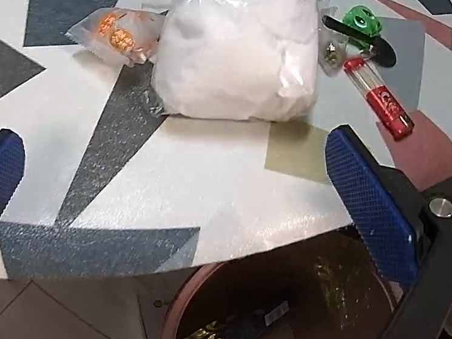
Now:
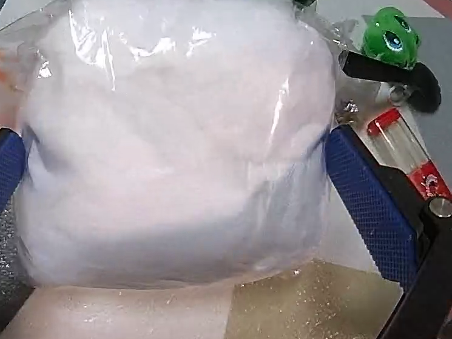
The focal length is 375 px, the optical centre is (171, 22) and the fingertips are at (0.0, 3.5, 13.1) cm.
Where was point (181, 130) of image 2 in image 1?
[249, 20]
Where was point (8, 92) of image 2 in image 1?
[149, 24]
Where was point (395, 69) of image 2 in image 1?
[360, 34]
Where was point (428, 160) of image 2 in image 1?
[382, 85]
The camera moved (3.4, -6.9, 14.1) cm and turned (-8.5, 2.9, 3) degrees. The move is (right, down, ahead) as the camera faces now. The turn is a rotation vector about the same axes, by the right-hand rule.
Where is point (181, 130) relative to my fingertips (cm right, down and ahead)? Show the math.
In image 1: (249, 20)
Lens distortion: small
Corrected for the turn = (249, 20) rotated by (8.5, -2.9, -3) degrees = (229, -39)
Shift in y = -39 − 130 = -169 px
Pixels from centre = -39 − 22 = -61 px
Depth = (focal length × move down − pixels from centre × move ahead) / shift = (375 × (-6.9) − (-61) × 14.1) / (-169) = (-2587.5 − (-860.1)) / (-169) = -1727.4 / (-169) = 10.2 cm
Right of the camera = (x − centre x) × depth / focal length = (181 − 171) × 10.2 / 375 = 0.3 cm
Down from the camera = (y − centre y) × depth / focal length = (130 − 22) × 10.2 / 375 = 2.9 cm
From the fingertips = (right, down, depth) − fingertips = (0.3, 2.9, 10.2) − (0.0, 3.5, 13.1) = (0.3, -0.6, -2.9) cm
Between the fingers? maybe
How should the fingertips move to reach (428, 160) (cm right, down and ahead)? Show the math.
In image 1: (382, 85)
Lens distortion: too large to triangulate
Depth by eye ≈ 15.1 cm
Right of the camera ≈ 13.3 cm
Down from the camera ≈ 7.2 cm
From the fingertips = (right, down, depth) − fingertips = (13.3, 7.2, 15.1) − (0.0, 3.5, 13.1) = (13.3, 3.7, 2.0) cm
Between the fingers? no
